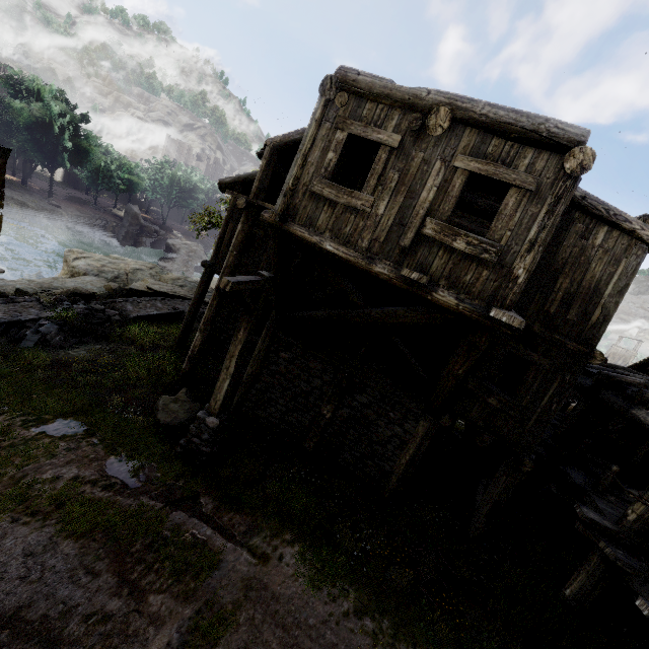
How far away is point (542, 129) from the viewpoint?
509cm

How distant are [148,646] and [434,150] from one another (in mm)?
8479

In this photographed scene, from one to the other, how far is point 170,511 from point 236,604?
202cm

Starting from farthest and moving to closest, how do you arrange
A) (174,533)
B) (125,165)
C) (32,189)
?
(125,165)
(32,189)
(174,533)

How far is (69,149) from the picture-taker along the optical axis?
40812mm

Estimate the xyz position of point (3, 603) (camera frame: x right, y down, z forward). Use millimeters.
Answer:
(-4057, 3531, 4102)

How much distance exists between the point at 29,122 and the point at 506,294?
175 ft

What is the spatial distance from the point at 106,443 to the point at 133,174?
58.9 m

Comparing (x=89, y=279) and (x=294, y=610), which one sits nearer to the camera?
(x=294, y=610)

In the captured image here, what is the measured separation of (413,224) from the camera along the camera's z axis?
579cm

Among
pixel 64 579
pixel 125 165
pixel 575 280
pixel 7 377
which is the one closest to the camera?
pixel 64 579

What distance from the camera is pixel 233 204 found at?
12.4m

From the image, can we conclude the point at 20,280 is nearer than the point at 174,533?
No

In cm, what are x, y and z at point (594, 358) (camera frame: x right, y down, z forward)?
(577, 73, 693)

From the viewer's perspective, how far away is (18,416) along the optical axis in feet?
23.1

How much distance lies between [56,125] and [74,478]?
4843cm

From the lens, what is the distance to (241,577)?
536 centimetres

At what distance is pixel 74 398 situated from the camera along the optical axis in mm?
7926

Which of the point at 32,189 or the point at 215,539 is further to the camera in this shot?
the point at 32,189

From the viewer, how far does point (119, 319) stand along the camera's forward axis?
52.2ft

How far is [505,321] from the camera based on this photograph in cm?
486

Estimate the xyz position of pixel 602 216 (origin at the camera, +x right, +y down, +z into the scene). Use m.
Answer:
(5.84, -2.26, 6.80)

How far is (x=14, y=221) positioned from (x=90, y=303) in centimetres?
2530
